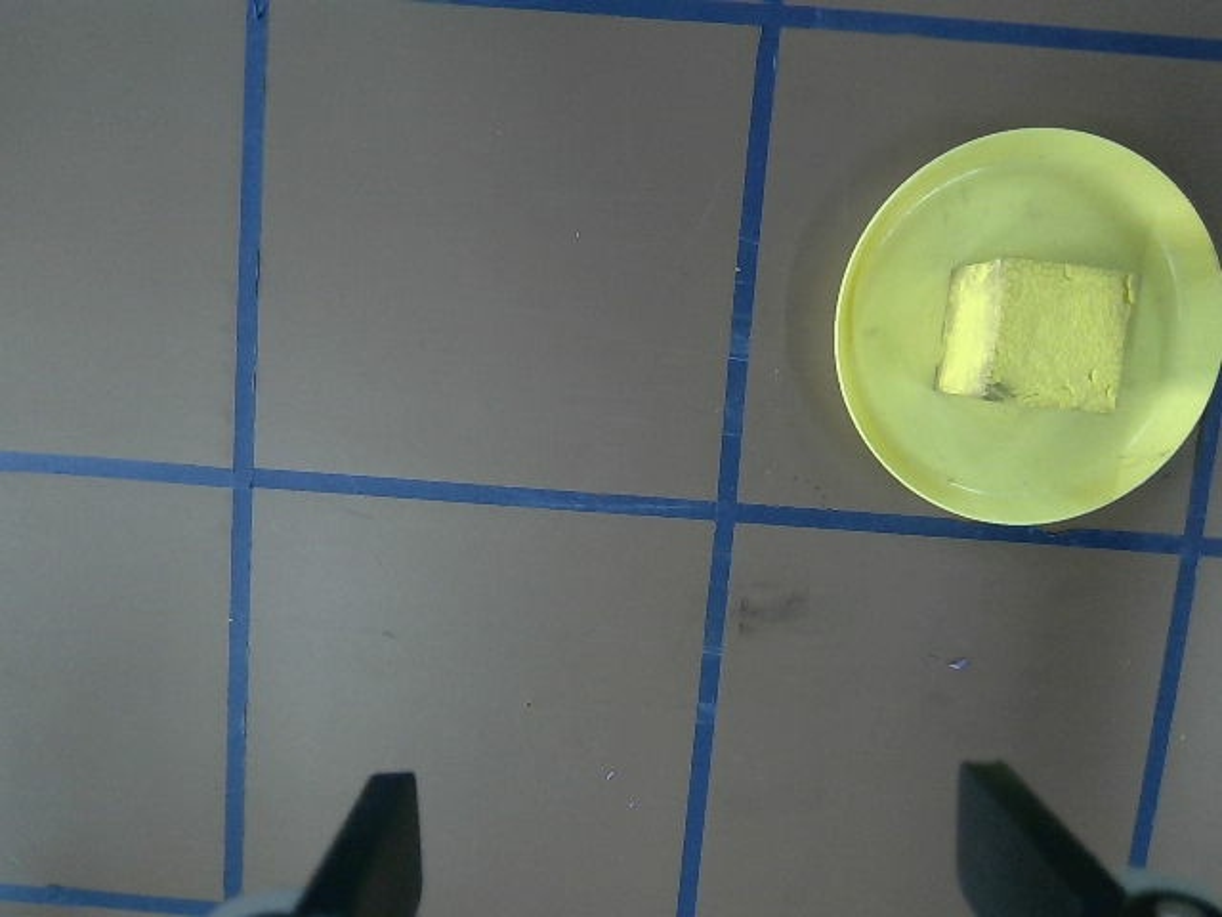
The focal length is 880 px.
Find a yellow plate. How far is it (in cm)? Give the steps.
Position in the image: (1037, 191)
Endpoints: (1028, 128), (1028, 522)
Apparent size = 522 − 128 = 394 px
Real size ≈ 18.4 cm
Distance from the camera = focal length × real size ÷ apparent size = 880 × 18.4 ÷ 394 = 41.1 cm
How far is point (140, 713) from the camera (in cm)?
46.2
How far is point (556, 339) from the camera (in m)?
0.434
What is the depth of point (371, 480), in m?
0.444
